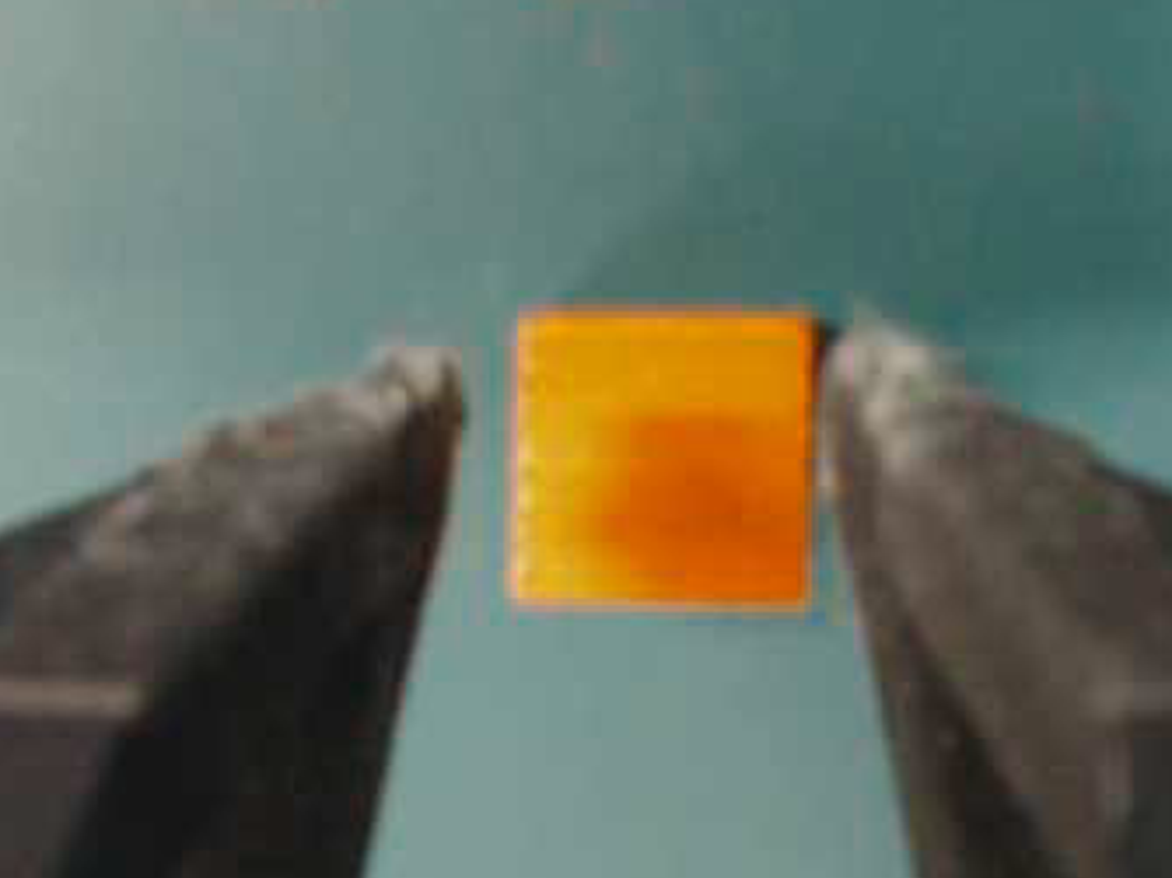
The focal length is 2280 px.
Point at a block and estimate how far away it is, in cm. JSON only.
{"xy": [669, 459], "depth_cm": 18.7}
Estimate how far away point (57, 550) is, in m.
0.108
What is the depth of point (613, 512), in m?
0.187
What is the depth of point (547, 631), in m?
0.214
